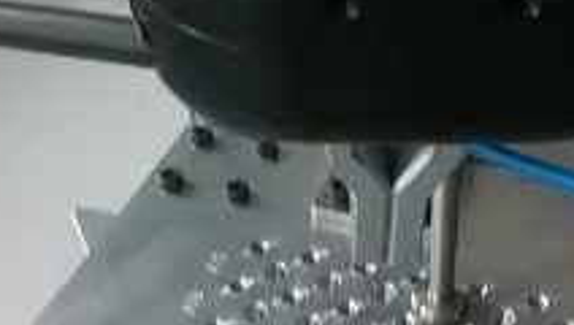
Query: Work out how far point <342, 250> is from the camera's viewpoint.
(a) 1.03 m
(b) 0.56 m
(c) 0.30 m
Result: c
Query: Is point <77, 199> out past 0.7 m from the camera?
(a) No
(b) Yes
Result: b
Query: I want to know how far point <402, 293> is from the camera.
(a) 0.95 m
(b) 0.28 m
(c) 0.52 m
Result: b
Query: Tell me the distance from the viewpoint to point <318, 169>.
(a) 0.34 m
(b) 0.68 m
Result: a
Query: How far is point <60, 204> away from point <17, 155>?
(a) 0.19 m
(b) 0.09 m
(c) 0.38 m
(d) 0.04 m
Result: a
